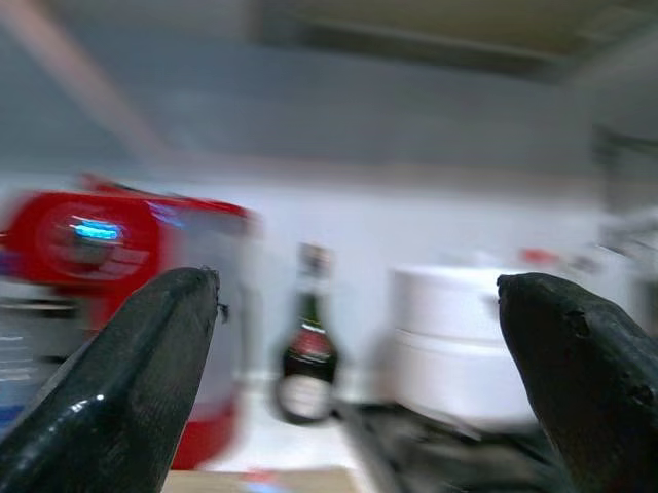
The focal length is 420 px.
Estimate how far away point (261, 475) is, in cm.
31.4
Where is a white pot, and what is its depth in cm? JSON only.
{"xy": [448, 380], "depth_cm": 44.9}
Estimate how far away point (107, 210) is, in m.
0.398
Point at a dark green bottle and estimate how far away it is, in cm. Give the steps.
Pixel: (304, 387)
Edges: (300, 423), (322, 249)
Apparent size = √((322 - 300)² + (423 - 249)²) = 175 px
True size ≈ 23.0 cm
Depth = focal length × true size / apparent size = 420 × 23.0 / 175 = 55.2 cm
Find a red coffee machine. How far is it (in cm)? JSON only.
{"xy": [93, 245], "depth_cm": 39.3}
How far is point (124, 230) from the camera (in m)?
0.400
